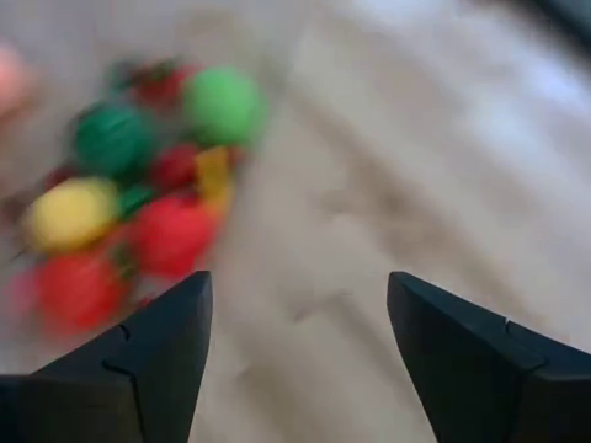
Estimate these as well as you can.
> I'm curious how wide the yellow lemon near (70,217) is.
Something like 6 centimetres.
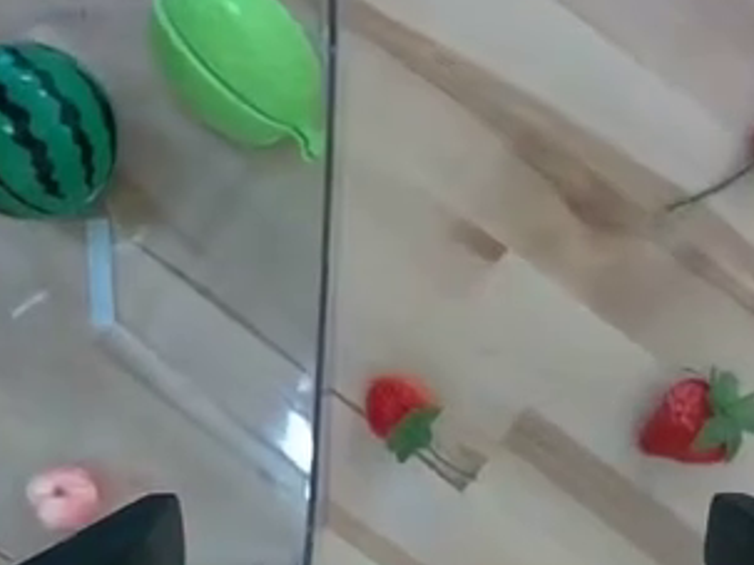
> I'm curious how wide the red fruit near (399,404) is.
Something like 3 centimetres.
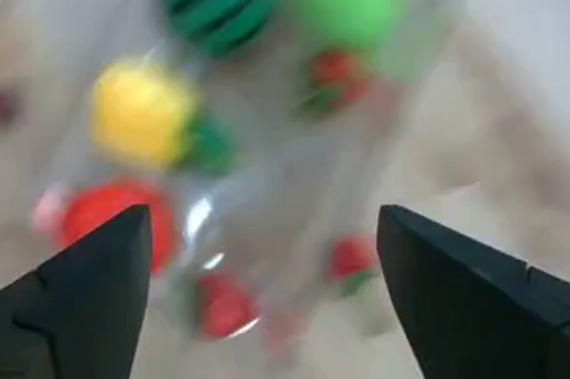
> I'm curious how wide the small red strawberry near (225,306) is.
Something like 3 centimetres.
